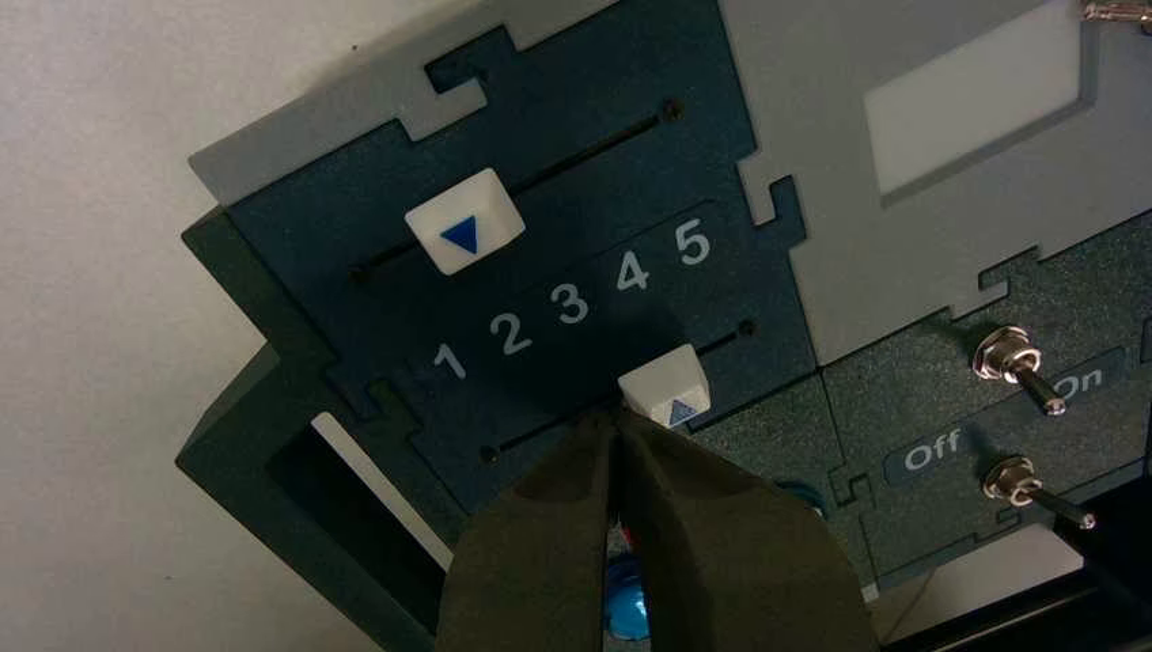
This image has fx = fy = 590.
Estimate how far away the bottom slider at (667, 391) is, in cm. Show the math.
True span ≈ 1.6 cm
Endpoints: (652, 360), (683, 423)
Span in pixels = sqrt((683 - 652)^2 + (423 - 360)^2) = 70 px
Distance from the camera = focal length * true span / span in pixels = 590 * 1.6 / 70 = 13.5 cm
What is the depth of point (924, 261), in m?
0.143
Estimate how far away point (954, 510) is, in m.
0.190
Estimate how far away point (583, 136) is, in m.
0.114
